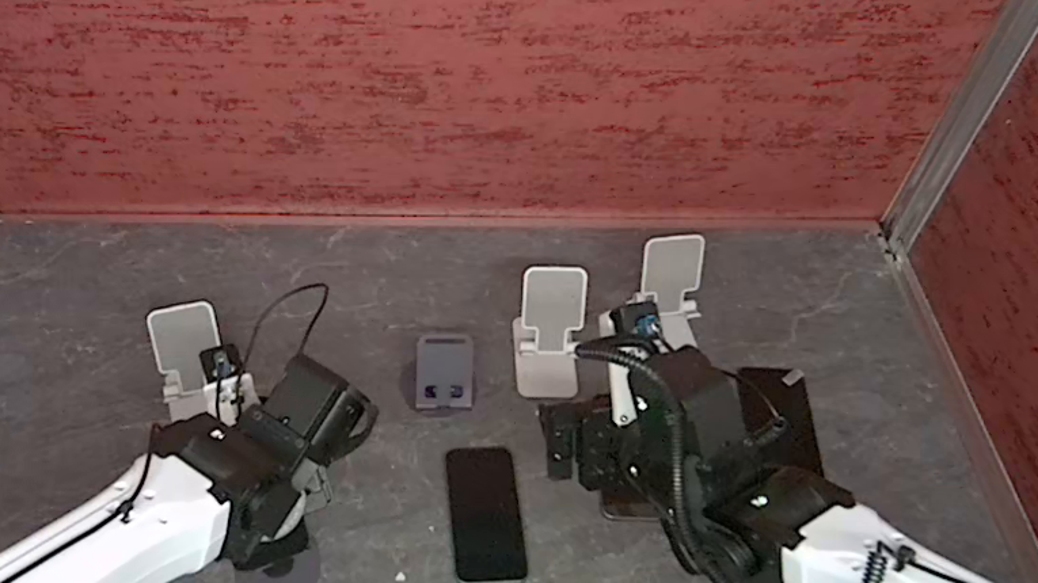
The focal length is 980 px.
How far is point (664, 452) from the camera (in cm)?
64.7
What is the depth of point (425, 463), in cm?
102.0
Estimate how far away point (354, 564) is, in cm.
94.8
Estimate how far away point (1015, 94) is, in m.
1.060
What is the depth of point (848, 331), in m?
1.135
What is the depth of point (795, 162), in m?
1.185
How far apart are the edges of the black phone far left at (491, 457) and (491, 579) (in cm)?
12.6
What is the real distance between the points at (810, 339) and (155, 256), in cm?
78.1
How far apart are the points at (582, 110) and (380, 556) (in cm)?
55.1
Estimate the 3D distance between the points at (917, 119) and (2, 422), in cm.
108.9
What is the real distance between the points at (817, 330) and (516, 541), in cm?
45.6
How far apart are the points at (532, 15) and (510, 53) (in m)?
0.051
